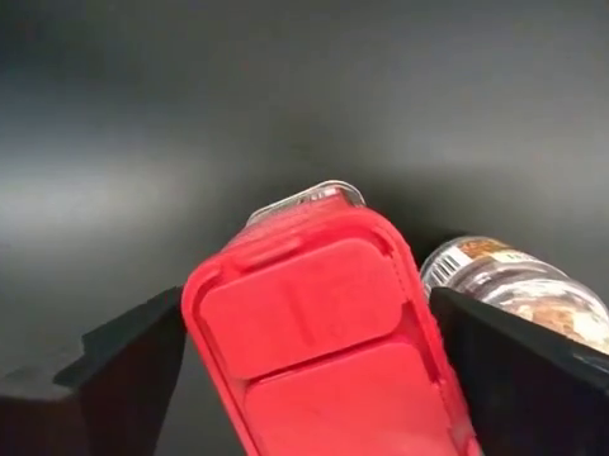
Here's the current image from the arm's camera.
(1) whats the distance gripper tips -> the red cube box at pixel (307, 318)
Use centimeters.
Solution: About 3.1 cm.
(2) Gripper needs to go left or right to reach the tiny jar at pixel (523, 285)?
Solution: Looks like right.
